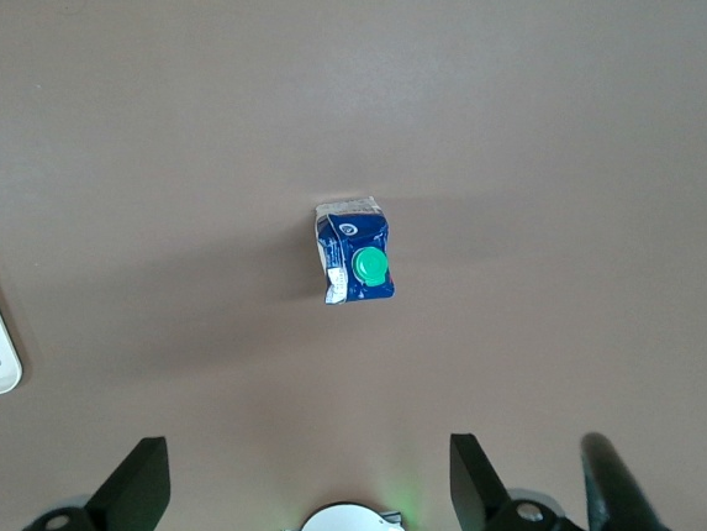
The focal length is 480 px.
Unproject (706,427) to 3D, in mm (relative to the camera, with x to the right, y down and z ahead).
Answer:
(539, 248, 735)

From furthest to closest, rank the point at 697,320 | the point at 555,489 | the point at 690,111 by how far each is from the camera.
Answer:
the point at 555,489 > the point at 697,320 > the point at 690,111

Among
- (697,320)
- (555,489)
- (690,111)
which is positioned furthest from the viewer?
(555,489)

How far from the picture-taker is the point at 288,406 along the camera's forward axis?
2.249ft

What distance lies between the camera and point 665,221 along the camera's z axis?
0.66 m

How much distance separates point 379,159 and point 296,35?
7.08 inches

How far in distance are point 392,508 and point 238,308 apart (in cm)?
39.5

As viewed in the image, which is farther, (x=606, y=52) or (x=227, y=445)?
(x=227, y=445)

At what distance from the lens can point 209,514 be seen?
2.358 feet

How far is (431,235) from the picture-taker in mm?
640

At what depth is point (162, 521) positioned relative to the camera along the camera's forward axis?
71.7 centimetres

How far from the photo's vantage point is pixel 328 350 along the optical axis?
669 mm

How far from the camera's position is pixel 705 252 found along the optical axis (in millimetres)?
669

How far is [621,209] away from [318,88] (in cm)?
43.2

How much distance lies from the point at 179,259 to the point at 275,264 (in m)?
0.13

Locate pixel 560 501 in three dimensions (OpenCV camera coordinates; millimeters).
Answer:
(326, 372, 751)

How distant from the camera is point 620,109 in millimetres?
618

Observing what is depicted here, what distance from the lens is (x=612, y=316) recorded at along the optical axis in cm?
68.3

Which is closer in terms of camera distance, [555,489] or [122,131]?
[122,131]

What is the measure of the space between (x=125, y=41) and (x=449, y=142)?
0.41m

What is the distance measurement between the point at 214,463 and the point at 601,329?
597 mm

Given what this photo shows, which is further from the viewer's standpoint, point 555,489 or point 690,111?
point 555,489

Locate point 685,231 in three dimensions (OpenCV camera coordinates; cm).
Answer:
(45.4, -4.6, 66.0)
